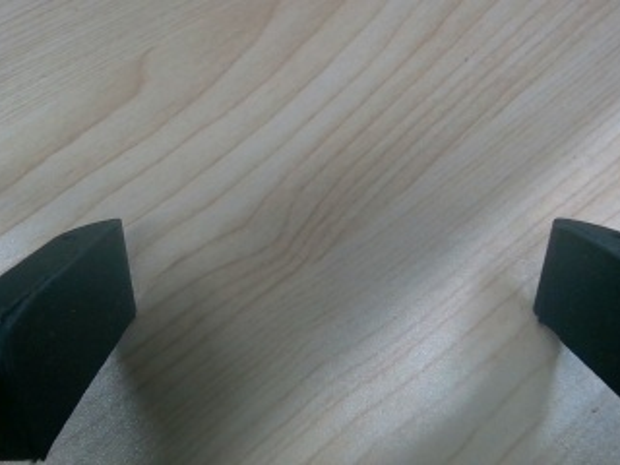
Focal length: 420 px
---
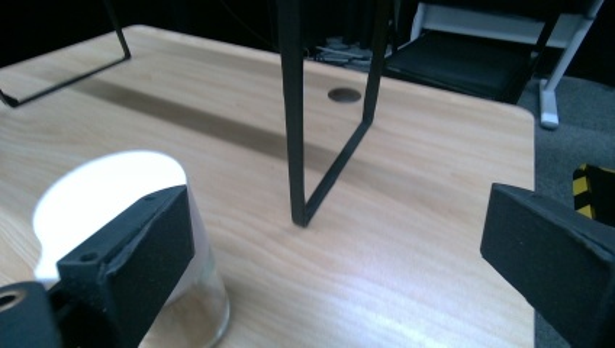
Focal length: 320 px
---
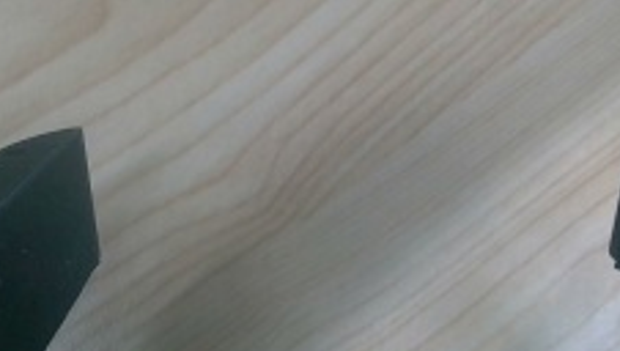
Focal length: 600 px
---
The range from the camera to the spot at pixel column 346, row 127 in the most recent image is 0.191 meters.
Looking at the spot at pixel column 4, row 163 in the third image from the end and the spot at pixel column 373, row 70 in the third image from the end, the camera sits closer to the spot at pixel column 4, row 163 in the third image from the end.
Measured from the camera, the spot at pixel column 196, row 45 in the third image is 0.202 meters away.
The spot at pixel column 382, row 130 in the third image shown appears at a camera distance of 0.191 meters.
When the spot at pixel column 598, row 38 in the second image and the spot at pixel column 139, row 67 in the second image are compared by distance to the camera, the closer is the spot at pixel column 139, row 67 in the second image.
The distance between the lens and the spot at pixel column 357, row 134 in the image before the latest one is 0.369 meters.
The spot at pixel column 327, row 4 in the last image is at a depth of 0.214 meters.
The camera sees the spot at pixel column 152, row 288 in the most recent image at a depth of 0.164 meters.
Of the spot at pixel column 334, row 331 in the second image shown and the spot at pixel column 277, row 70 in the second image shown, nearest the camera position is the spot at pixel column 334, row 331 in the second image shown.
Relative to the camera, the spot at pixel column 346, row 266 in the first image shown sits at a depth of 0.132 meters.
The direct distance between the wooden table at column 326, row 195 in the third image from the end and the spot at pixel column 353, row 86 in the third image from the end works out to 0.049 meters.
